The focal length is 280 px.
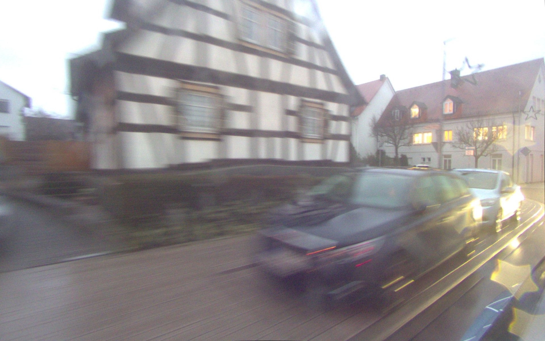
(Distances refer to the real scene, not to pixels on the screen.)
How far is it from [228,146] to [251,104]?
1.40 metres

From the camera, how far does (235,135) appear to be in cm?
797

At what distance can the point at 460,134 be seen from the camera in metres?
29.8

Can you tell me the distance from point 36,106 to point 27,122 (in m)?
2.18

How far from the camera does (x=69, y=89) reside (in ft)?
27.6

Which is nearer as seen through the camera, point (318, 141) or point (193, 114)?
point (193, 114)

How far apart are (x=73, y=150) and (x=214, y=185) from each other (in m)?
6.76

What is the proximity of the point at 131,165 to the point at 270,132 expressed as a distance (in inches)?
157

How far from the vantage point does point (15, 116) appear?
31335 mm

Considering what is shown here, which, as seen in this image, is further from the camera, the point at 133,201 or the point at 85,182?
the point at 85,182

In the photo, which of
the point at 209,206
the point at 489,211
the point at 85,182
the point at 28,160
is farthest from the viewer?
the point at 85,182

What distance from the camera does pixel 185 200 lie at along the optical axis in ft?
16.2

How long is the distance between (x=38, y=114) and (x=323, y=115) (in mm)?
37851

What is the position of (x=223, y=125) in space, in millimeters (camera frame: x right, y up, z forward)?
(-1231, 1084, 7636)

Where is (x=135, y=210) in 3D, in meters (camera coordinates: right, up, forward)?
(-2.08, -0.64, 4.40)

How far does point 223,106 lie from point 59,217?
4458mm

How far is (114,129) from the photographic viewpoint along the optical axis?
625 cm

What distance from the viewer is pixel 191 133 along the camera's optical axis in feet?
23.7

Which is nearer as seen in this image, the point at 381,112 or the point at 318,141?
the point at 318,141

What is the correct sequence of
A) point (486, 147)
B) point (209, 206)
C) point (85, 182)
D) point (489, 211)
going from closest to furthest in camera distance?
point (209, 206), point (489, 211), point (85, 182), point (486, 147)

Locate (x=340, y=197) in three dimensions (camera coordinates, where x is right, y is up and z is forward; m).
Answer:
(1.09, -0.45, 4.28)

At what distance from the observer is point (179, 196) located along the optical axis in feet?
15.9

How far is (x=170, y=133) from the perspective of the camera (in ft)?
22.8
